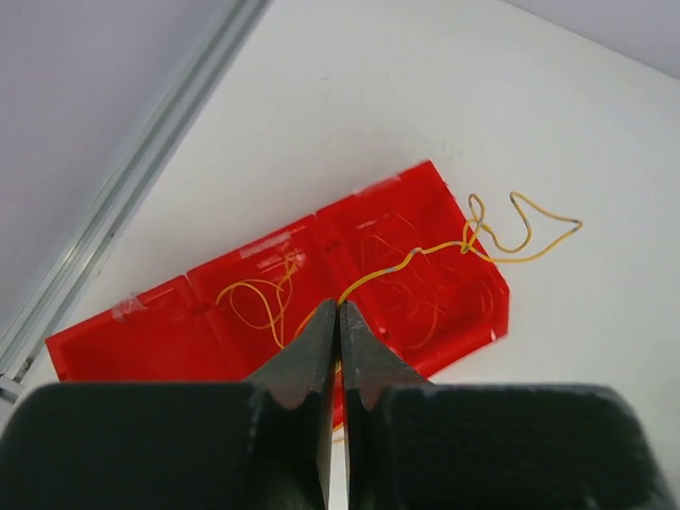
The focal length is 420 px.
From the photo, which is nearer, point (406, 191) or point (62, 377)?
point (62, 377)

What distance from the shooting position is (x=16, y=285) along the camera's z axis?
42.4 centimetres

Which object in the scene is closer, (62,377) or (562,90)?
(62,377)

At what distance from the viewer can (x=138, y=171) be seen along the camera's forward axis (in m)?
0.468

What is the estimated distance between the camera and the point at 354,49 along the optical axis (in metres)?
0.494

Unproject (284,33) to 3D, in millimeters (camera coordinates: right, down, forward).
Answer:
(-70, -273, 495)

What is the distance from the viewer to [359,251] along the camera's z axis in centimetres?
42.3

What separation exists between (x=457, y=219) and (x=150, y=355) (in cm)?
29.6

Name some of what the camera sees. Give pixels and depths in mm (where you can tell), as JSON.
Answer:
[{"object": "red tray", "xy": [118, 341], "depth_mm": 345}, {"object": "thin yellow cable", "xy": [426, 251]}, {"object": "metal rail", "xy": [139, 191], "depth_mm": 458}]

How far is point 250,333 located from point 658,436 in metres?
0.418

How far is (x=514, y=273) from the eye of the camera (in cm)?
44.1

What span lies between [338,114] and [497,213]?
209mm

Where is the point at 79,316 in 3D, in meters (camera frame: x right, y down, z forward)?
(-0.261, 0.054, 0.409)

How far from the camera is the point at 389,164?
461mm

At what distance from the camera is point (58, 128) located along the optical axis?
38.9cm

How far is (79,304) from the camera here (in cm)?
41.2

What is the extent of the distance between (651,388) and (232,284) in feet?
1.418

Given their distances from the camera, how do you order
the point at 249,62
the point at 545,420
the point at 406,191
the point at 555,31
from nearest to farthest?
the point at 545,420, the point at 406,191, the point at 249,62, the point at 555,31
